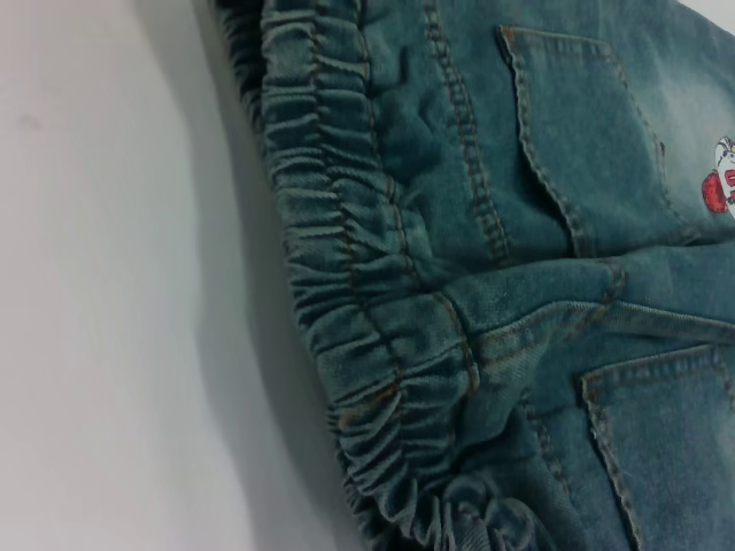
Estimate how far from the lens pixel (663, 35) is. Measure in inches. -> 16.2 inches
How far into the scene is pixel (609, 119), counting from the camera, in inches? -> 13.4 inches
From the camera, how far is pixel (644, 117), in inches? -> 14.5 inches
